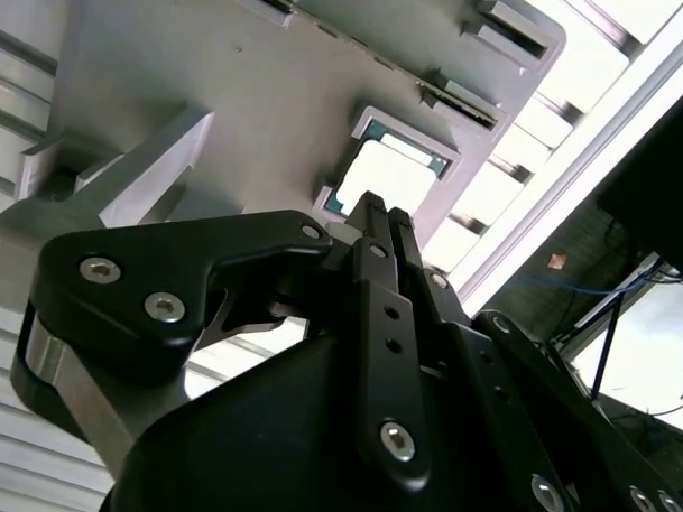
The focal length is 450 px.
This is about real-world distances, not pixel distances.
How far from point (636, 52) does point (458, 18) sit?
0.096m

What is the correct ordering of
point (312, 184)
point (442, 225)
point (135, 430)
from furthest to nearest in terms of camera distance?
point (442, 225) > point (312, 184) > point (135, 430)

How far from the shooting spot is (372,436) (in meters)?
0.063

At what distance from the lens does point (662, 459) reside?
5.170ft

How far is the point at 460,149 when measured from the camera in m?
0.239

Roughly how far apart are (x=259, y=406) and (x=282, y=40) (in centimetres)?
19.2

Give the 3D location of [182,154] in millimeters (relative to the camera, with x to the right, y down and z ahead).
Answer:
(-75, -48, 209)

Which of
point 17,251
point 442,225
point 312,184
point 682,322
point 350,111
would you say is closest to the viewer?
point 17,251

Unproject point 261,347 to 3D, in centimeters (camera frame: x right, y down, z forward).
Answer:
(-5.8, 6.7, 32.1)

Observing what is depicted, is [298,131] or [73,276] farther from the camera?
[298,131]

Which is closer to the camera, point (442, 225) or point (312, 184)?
point (312, 184)

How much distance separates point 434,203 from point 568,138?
81 millimetres

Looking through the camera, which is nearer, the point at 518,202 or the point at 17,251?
the point at 17,251

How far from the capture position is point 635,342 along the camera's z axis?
1247 mm

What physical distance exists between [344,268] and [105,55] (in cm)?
18.3

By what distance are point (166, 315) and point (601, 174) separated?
0.261 metres

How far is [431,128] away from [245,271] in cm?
16.7

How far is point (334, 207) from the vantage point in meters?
0.243

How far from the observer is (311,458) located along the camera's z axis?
64 mm

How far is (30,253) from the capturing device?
0.110 meters

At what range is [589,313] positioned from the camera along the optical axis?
106.7 centimetres

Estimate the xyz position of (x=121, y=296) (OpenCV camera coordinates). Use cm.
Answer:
(-3.6, 0.7, 7.3)

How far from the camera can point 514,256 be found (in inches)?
11.13
